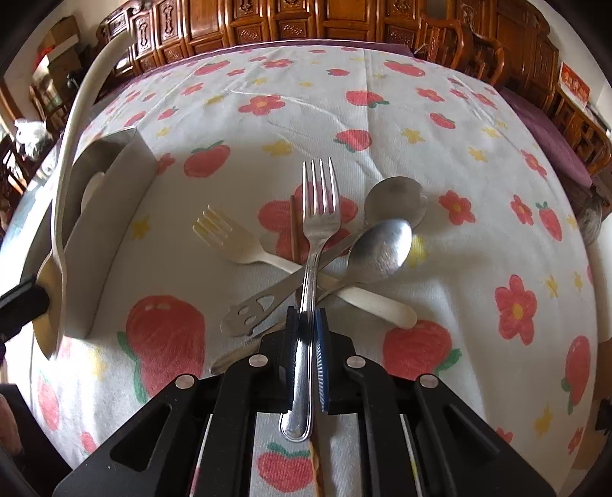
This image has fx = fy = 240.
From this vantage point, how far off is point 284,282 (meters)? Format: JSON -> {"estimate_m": 0.138}
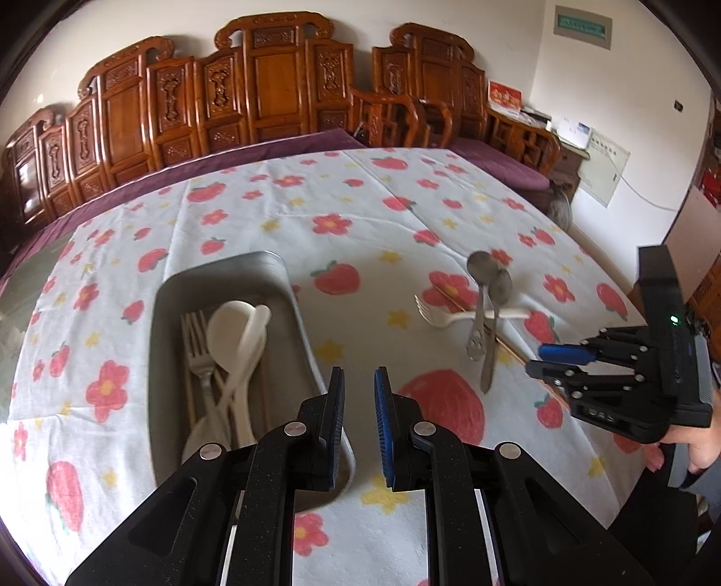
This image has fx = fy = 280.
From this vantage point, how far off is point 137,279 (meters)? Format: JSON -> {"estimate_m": 0.277}
